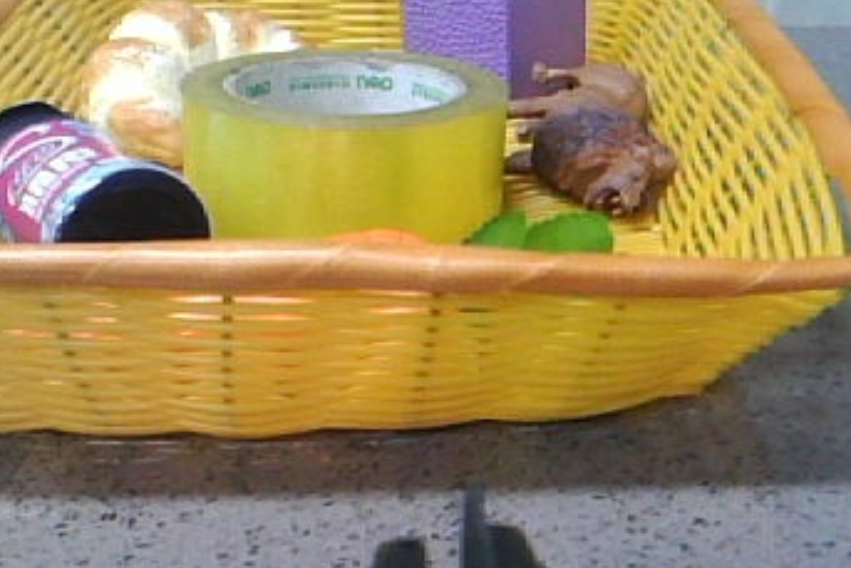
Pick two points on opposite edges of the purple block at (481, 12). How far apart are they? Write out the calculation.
Actual span ≈ 8.0 cm
Edge pixels: (405, 12), (586, 12)
Span in pixels = 586 - 405 = 181 px
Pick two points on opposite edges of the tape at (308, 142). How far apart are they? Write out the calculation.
Actual span ≈ 10.2 cm
Edge pixels: (184, 142), (501, 146)
Span in pixels = √((501 - 184)² + (146 - 142)²) = 317 px
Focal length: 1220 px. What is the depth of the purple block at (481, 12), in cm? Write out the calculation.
Distance from the camera = focal length × actual span / span in pixels = 1220 × 8.0 / 181 = 53.9 cm
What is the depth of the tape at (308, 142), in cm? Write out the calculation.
Distance from the camera = focal length × actual span / span in pixels = 1220 × 10.2 / 317 = 39.3 cm
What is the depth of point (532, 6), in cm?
51.0
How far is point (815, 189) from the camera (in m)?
0.313
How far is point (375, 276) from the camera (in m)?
0.254
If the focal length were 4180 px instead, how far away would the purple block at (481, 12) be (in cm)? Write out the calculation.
Distance from the camera = focal length × actual span / span in pixels = 4180 × 8.0 / 181 = 184.8 cm
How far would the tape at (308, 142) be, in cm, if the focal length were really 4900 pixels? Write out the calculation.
Distance from the camera = focal length × actual span / span in pixels = 4900 × 10.2 / 317 = 157.7 cm
